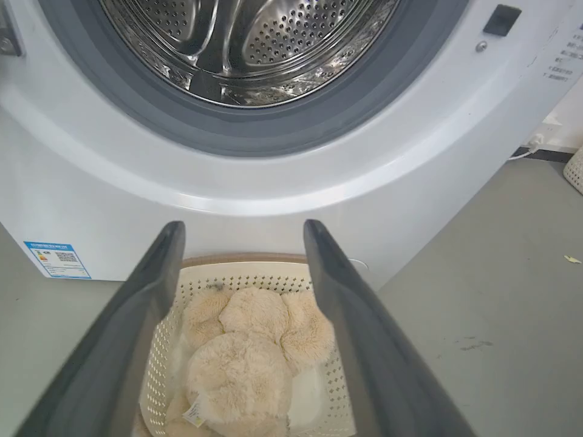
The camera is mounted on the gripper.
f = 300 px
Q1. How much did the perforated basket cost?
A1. Can't tell from the photo.

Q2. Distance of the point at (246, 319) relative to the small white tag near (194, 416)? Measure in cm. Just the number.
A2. 13.0

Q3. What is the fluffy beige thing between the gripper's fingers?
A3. It looks like a plush stuffed toy.

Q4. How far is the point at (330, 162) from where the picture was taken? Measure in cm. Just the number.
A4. 35.2

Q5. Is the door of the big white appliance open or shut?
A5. It looks open, since the metal drum inside is in plain view.

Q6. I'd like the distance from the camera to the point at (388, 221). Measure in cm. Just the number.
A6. 41.9

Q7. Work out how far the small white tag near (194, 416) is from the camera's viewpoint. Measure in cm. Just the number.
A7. 32.3

